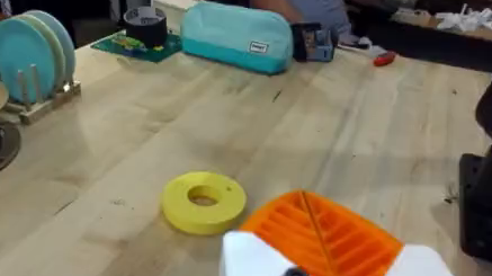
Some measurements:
Query: What depth does the camera see the small white tag at?
Result: Estimated at 74.8 cm.
Query: I'm curious how wide the teal case is.
Result: About 10.0 cm across.
Query: Find the distance between the teal case and the camera.
Result: 76.1 cm from the camera.
